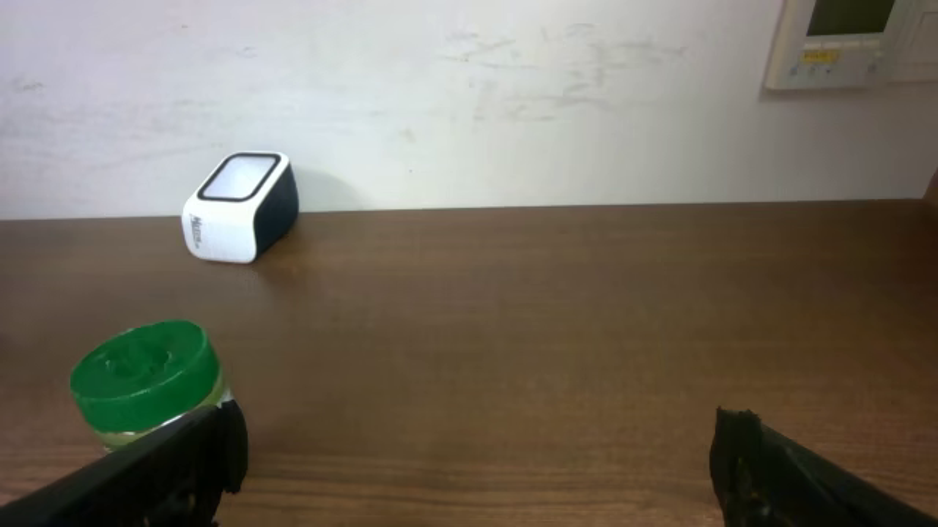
Say whether the arm needs to shift left or right to align with the green container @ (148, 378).
left
How far ahead, along the approach direction, is the green container from the gripper fingers, in millimetres?
122
